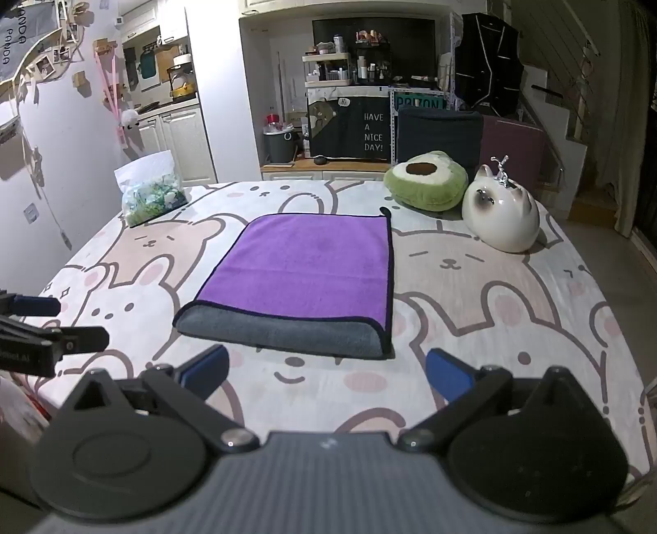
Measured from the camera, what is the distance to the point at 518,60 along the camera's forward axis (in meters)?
1.28

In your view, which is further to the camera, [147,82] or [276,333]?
[147,82]

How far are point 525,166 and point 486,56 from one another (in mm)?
774

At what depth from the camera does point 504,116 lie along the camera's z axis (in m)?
1.58

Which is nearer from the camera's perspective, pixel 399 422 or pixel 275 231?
pixel 399 422

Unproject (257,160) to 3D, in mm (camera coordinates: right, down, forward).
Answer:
(-557, -932, 2230)

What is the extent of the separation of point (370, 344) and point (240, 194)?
0.56m

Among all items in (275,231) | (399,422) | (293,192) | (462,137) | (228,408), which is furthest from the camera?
(462,137)

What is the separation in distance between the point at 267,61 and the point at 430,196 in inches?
89.31

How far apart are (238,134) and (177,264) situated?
1960 millimetres

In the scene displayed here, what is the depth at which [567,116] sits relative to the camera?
1.43 metres

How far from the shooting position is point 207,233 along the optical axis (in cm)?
59.9

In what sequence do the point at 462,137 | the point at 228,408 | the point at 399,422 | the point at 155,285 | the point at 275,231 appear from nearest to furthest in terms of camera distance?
the point at 399,422
the point at 228,408
the point at 155,285
the point at 275,231
the point at 462,137

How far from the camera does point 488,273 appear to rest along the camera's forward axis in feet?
1.47

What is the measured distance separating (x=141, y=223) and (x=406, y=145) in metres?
1.04

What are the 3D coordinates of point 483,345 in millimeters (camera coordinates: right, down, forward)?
(198, 84, 347)

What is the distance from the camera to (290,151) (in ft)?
7.35

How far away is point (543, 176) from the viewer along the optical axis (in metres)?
1.80

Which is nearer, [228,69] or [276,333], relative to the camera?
[276,333]

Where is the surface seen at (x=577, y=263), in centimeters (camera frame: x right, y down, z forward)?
(48.1, -3.2, 44.5)

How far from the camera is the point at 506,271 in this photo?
448 millimetres

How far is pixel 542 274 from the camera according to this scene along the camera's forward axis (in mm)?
433

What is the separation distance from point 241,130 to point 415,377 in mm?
2277
